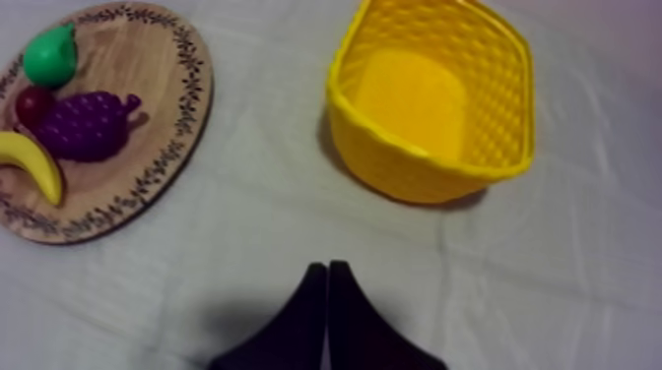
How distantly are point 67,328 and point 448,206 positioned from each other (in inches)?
15.31

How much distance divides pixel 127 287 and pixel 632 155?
70.1cm

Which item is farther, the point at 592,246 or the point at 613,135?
the point at 613,135

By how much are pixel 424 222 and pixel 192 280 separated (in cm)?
22.3

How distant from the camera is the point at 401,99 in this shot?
0.42m

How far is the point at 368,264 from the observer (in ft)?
1.12

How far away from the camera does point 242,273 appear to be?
31.7 cm

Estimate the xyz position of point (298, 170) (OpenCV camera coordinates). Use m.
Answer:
(-0.041, -0.015, 0.363)

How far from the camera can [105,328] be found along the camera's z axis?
0.27 m

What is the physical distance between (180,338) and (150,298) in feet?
0.14

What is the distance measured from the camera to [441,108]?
0.43 metres

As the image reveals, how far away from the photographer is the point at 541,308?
35.9cm

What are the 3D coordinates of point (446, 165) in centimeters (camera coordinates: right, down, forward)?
(7.5, -1.5, 27.0)

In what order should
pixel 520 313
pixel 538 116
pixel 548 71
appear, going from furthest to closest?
pixel 548 71
pixel 538 116
pixel 520 313

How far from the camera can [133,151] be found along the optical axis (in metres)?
0.33

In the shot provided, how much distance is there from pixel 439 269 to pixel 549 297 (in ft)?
0.47

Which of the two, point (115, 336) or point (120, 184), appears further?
point (120, 184)

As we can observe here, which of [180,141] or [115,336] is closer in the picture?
[115,336]

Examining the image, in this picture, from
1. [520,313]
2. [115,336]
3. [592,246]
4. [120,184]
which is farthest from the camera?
[592,246]

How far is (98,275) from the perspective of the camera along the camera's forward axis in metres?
0.29

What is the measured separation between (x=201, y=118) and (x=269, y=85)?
86mm

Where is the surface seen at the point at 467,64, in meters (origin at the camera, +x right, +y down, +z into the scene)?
(0.151, -0.148, 0.429)

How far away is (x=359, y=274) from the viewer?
0.34m
